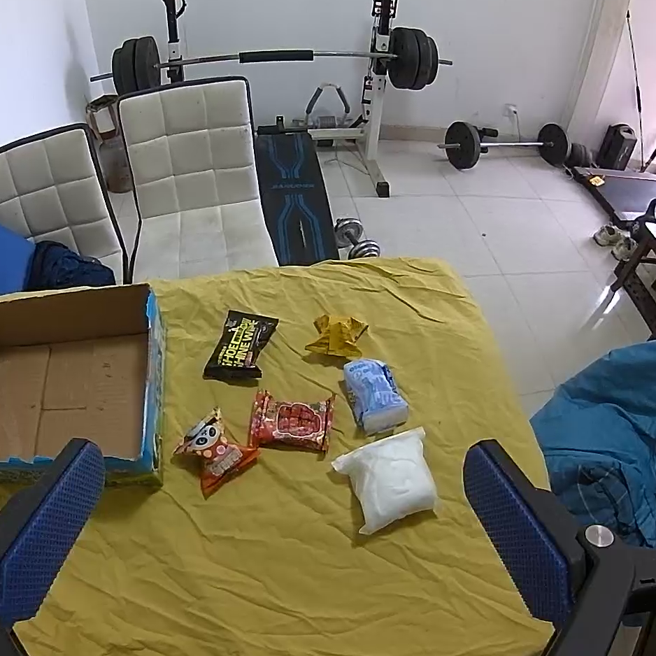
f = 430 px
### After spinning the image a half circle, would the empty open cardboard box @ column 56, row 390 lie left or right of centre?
Right

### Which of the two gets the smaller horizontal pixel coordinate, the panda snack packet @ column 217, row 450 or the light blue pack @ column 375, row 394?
The panda snack packet

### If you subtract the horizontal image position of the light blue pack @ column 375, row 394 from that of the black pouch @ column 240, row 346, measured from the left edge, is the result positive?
No

